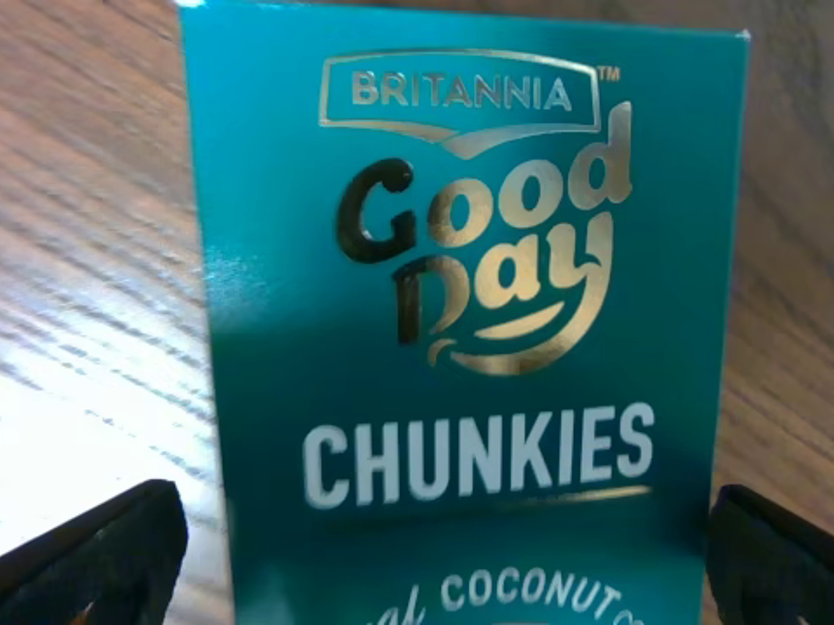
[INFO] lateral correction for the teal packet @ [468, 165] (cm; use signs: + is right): 0.5
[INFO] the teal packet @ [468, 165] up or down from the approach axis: up
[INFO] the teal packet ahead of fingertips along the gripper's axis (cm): 0.6
